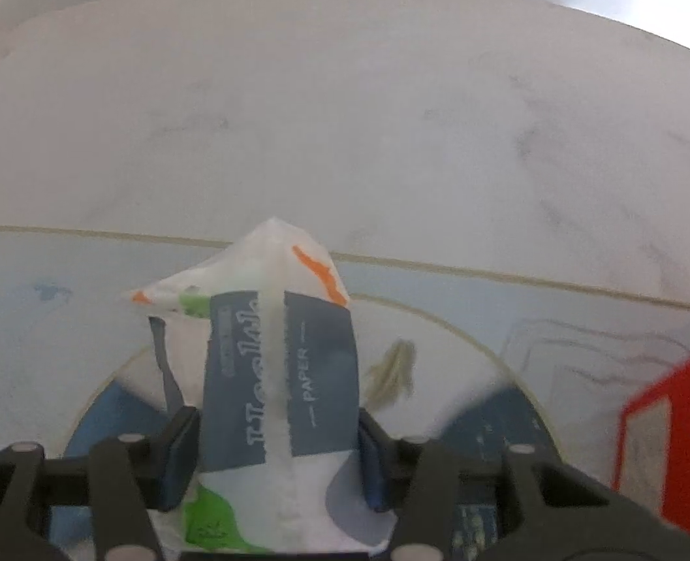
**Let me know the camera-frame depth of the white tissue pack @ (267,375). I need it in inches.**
4.3 in

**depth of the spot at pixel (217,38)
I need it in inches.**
13.9 in

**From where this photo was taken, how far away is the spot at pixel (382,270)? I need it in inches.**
9.5 in

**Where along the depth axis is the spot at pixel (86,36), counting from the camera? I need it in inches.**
15.2 in

